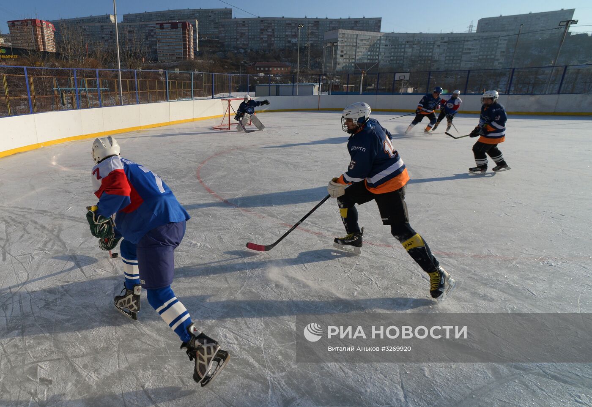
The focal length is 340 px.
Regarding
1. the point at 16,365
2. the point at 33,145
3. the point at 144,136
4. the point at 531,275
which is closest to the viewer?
the point at 16,365

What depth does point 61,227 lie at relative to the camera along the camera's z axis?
3.74 metres

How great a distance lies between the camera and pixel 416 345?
2184 millimetres

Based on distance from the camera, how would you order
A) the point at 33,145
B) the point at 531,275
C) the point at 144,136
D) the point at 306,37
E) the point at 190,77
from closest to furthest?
1. the point at 531,275
2. the point at 33,145
3. the point at 144,136
4. the point at 190,77
5. the point at 306,37

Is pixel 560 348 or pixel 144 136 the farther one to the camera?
pixel 144 136

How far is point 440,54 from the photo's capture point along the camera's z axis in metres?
51.8

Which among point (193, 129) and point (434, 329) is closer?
point (434, 329)

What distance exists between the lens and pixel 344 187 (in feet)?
9.84

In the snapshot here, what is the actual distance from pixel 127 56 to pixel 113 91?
1513 cm

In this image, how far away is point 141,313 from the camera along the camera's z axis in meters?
2.41

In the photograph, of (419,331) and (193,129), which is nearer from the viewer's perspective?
(419,331)

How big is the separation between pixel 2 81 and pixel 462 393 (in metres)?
11.7

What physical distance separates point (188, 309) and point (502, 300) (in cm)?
235

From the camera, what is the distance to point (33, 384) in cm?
183

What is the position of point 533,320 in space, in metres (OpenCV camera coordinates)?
(1.66, 0.81, 2.40)

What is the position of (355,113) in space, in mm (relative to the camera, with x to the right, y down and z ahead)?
(473, -715, 2715)

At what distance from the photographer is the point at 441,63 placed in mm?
51281

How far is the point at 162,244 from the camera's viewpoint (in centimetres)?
187

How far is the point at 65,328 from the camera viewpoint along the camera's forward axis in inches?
88.2

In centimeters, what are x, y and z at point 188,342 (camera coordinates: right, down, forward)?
(-58, 76, 186)

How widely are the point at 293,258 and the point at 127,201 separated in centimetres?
178

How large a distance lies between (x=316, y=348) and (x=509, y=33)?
83283 mm

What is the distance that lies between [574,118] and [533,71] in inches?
180
